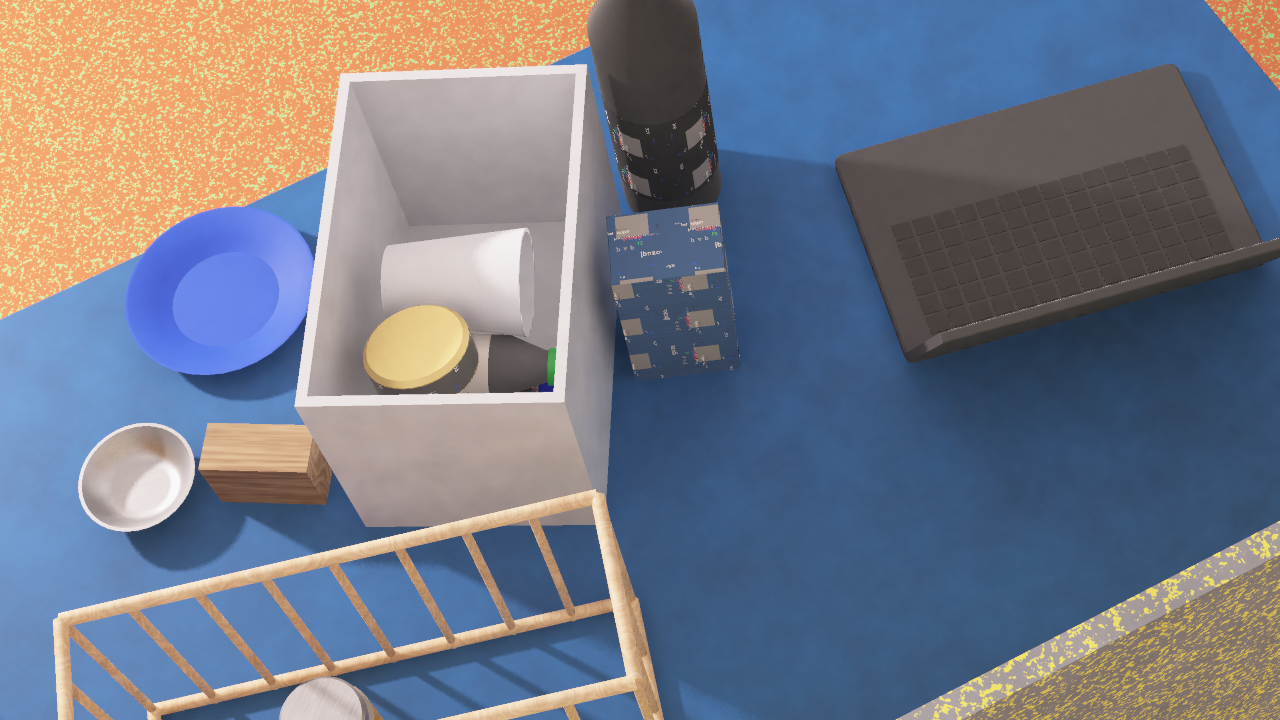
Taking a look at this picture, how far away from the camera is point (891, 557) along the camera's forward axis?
1.58 metres

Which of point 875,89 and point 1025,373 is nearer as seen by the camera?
point 1025,373

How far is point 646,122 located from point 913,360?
0.29 m

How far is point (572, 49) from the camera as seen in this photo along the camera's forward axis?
2.97 metres

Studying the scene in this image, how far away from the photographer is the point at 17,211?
2.95 metres

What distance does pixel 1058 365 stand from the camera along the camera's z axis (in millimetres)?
1644

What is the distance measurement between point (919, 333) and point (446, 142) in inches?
16.77

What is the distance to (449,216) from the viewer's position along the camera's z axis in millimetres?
1766

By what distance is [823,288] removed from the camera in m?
1.71

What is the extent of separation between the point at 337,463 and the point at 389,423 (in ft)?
0.29

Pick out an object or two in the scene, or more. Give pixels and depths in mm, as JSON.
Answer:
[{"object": "bowl", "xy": [136, 477], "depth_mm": 1692}, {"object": "can", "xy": [421, 353], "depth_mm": 1516}]

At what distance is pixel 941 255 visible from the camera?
5.550ft

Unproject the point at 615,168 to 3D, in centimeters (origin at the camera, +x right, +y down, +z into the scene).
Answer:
(-2.2, -17.2, 179.0)

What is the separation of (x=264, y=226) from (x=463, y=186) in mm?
197

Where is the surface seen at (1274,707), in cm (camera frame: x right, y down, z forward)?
(53.4, 29.2, 167.4)

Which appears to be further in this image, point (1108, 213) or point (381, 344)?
point (1108, 213)

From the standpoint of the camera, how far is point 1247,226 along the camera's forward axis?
5.483 feet
